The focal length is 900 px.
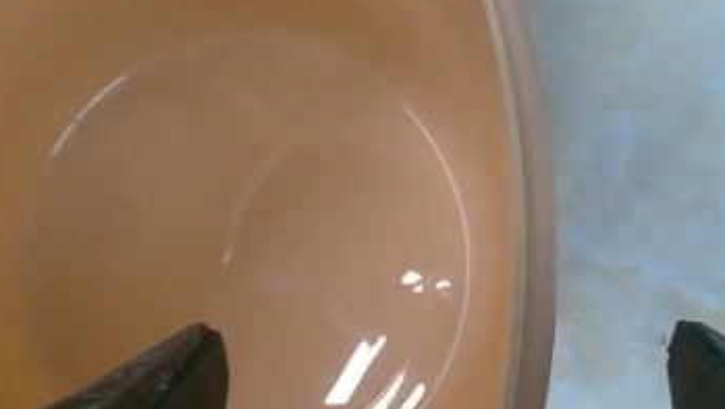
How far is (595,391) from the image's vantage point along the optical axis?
1.094 ft

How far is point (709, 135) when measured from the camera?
0.332 metres

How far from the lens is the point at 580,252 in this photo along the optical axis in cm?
33.9

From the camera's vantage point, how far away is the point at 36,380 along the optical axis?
0.327 meters

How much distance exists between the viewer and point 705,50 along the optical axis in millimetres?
335

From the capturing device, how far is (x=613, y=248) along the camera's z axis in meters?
0.336

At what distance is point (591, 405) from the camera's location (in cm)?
33.3

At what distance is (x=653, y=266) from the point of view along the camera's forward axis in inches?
13.10
